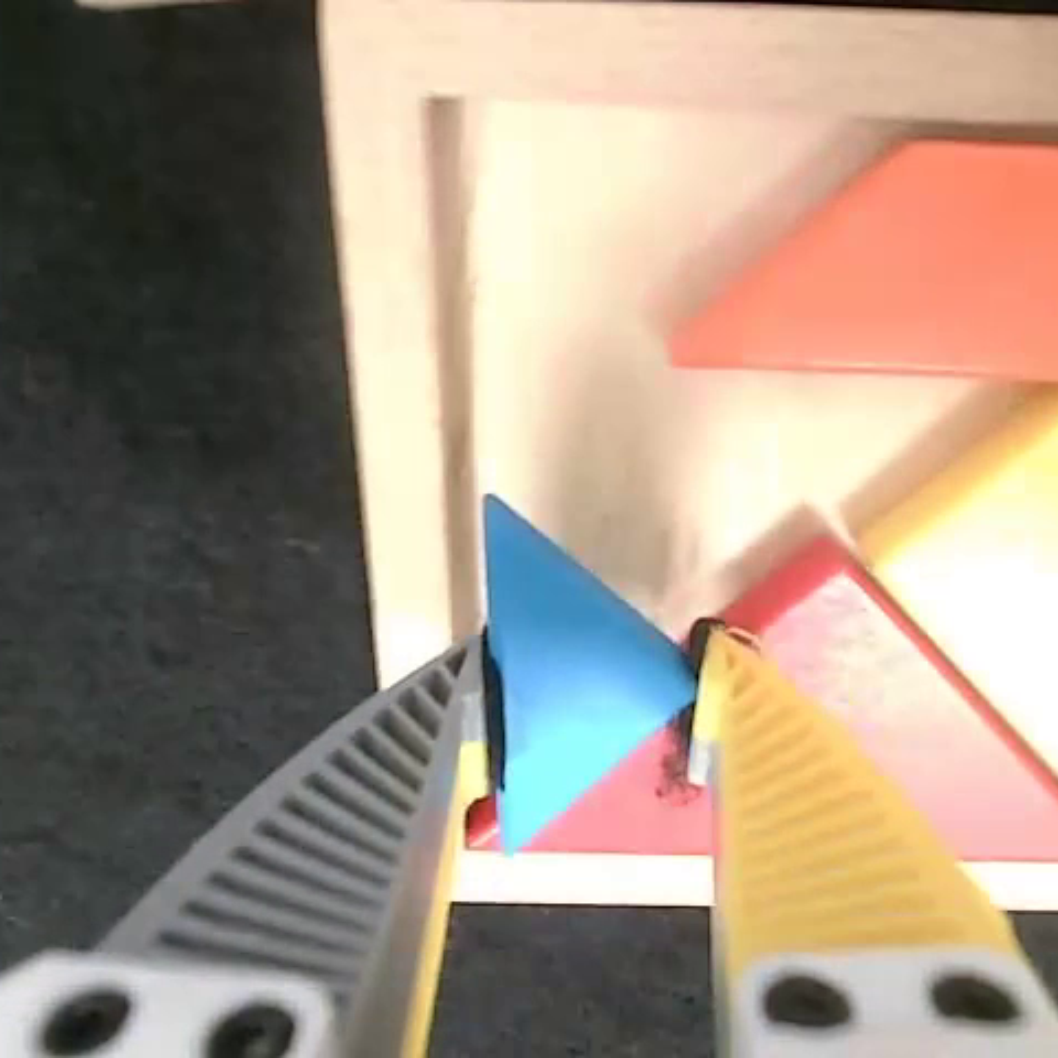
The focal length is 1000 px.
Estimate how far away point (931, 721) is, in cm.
14.0
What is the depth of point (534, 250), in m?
0.11
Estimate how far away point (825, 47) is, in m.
0.10
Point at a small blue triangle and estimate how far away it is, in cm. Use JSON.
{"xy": [558, 706], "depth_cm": 11.0}
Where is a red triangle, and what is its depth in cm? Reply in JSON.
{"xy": [913, 728], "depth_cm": 14.0}
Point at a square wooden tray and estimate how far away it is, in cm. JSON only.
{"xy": [373, 333], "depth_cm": 11.6}
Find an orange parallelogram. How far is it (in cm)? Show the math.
Position in the image: (997, 263)
Endpoints: (984, 375), (993, 141)
Apparent size = sqrt((993 - 984)**2 + (375 - 141)**2) = 234 px
Physical size ~ 2.5 cm
Distance from the camera = focal length * physical size / apparent size = 1000 * 2.5 / 234 = 10.7 cm
